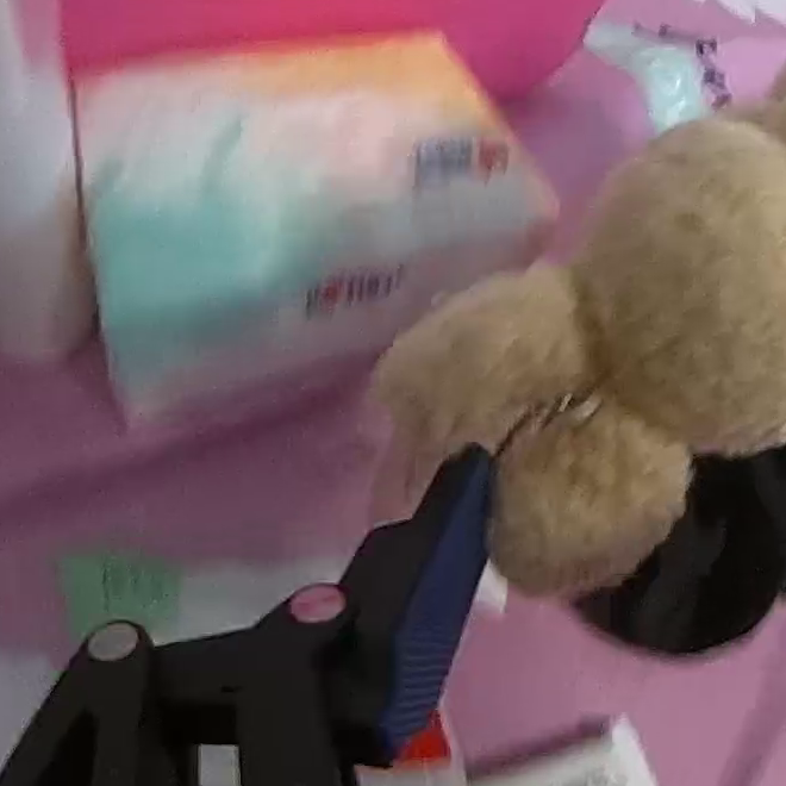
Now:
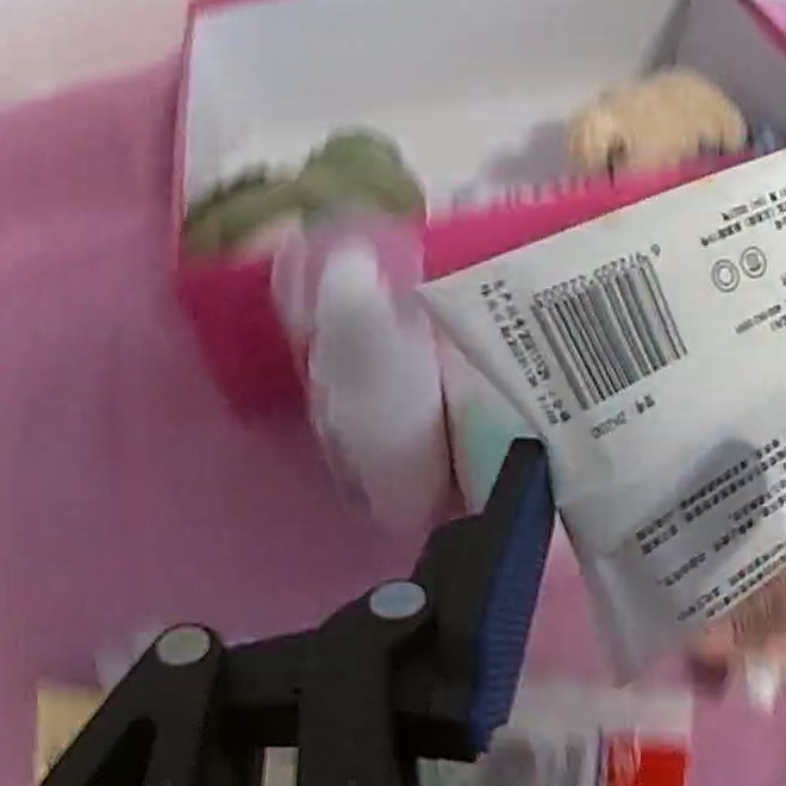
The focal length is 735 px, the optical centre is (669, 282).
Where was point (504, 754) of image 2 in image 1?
hidden
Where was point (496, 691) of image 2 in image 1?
on the gripper
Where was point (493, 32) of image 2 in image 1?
out of view
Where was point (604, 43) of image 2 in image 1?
out of view
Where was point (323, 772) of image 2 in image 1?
on the gripper
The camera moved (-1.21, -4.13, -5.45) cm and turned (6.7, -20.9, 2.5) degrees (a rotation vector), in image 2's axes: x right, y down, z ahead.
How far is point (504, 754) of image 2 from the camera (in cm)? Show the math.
Match in image 1: hidden, so can't triangulate
Depth by eye ≈ 18.6 cm
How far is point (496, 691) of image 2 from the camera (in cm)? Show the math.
Match in image 1: it moves with the camera, so can't triangulate
Depth by eye ≈ 7.2 cm
